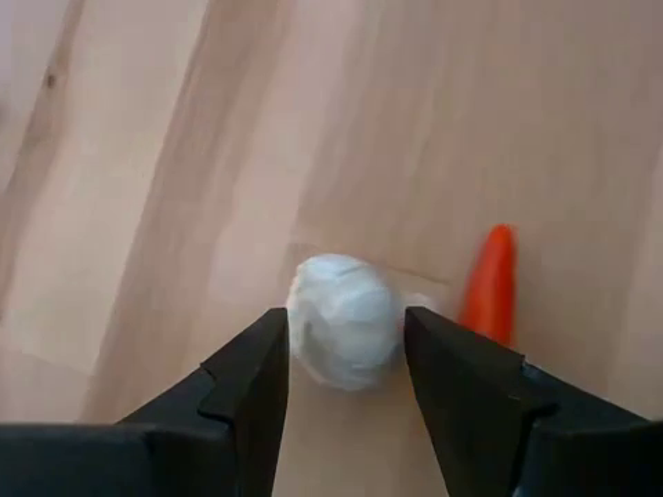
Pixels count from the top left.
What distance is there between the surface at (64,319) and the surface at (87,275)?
15 millimeters
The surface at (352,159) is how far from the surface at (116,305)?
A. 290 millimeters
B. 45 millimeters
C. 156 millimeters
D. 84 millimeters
D.
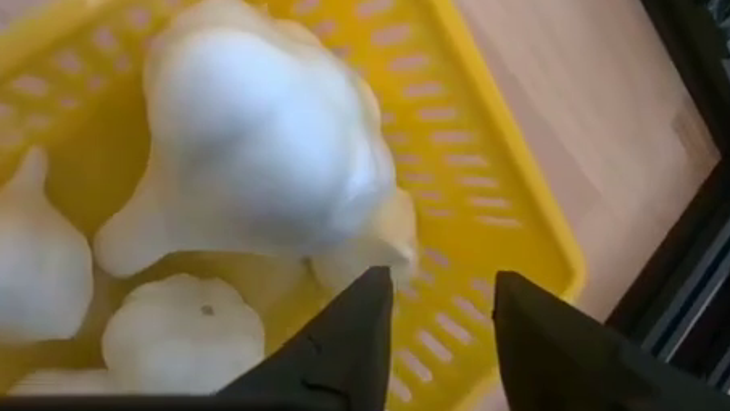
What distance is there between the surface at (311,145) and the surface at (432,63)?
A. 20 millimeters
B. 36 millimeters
B.
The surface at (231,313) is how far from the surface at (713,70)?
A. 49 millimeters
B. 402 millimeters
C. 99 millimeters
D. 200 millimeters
D.
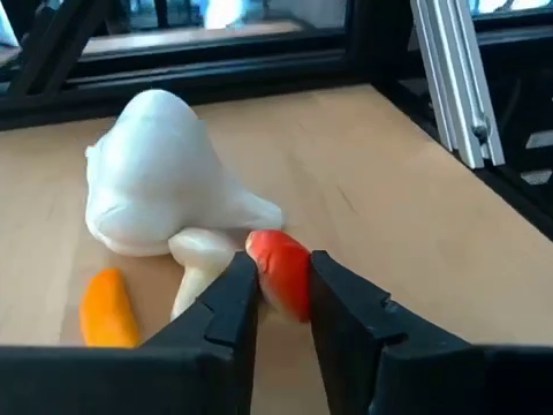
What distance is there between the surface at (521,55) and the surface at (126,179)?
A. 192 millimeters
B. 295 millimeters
B.
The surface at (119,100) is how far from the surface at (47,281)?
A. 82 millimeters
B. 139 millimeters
B.
